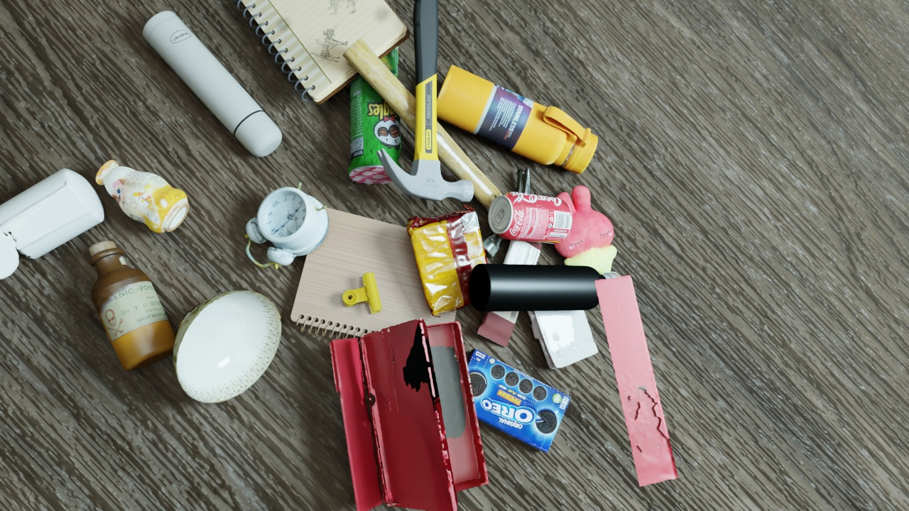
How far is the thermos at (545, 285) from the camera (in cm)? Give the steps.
Opposite edges: (469, 278), (605, 278)
True size across the view: about 18.0 cm
Size in the image = 605 - 469 = 136 px
Focal length: about 650 px
Depth = focal length * true size / size in the image = 650 * 18.0 / 136 = 86.0 cm
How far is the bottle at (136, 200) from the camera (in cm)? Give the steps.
Opposite edges: (99, 169), (183, 221)
True size across the view: about 12.5 cm
Size in the image = sqrt((183 - 99)^2 + (221 - 169)^2) = 99 px
Depth = focal length * true size / size in the image = 650 * 12.5 / 99 = 82.1 cm
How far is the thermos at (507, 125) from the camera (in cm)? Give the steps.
Opposite edges: (440, 87), (593, 154)
True size across the view: about 23.5 cm
Size in the image = sqrt((593 - 440)^2 + (154 - 87)^2) = 167 px
Depth = focal length * true size / size in the image = 650 * 23.5 / 167 = 91.5 cm
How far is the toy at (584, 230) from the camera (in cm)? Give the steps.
Opposite edges: (584, 185), (584, 266)
True size across the view: about 11.5 cm
Size in the image = 266 - 185 = 81 px
Depth = focal length * true size / size in the image = 650 * 11.5 / 81 = 92.3 cm
